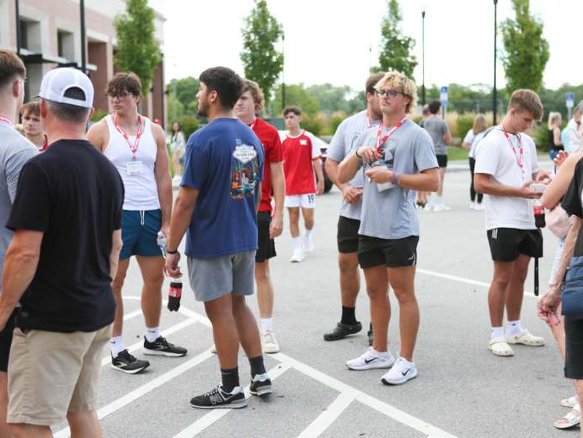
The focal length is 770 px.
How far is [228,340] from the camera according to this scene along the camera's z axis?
5.02 meters

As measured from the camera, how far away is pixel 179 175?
30.3 m

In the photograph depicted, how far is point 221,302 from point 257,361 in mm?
532

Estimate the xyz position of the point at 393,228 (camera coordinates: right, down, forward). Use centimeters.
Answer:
(72, 7, 546)

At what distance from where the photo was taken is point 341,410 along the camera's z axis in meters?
4.94

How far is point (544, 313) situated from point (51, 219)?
2.49 metres

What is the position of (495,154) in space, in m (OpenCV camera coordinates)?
(1.62, -0.51, 6.09)

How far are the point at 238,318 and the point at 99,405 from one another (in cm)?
107

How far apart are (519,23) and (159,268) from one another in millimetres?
34916

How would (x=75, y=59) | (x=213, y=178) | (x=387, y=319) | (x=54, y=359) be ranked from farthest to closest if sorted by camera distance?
(x=75, y=59) > (x=387, y=319) > (x=213, y=178) > (x=54, y=359)

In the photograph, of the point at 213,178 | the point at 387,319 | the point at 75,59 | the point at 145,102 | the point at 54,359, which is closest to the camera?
the point at 54,359

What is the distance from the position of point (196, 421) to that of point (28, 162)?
2297 mm

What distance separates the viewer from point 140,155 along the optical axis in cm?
582

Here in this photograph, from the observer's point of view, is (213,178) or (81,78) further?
(213,178)

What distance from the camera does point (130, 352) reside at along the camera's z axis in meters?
6.38

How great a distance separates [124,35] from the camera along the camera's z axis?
35.7 metres

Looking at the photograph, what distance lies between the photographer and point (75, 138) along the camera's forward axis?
3289mm

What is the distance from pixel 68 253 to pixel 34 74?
32.4 m

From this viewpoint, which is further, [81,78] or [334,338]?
[334,338]

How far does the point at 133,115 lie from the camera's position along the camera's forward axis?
5.83 metres

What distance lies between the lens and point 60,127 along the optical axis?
10.8 feet

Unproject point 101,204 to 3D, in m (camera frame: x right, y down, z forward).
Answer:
(-0.82, -0.06, 3.34)

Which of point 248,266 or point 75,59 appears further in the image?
point 75,59
